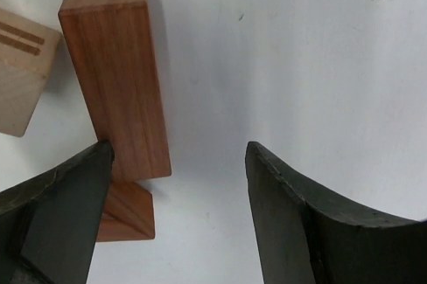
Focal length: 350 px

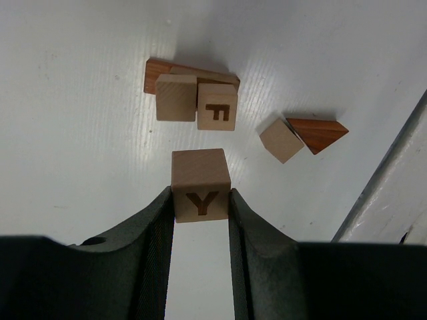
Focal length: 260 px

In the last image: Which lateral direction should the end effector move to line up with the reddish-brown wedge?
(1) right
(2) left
(1) right
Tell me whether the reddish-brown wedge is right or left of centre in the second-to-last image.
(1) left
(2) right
(1) left
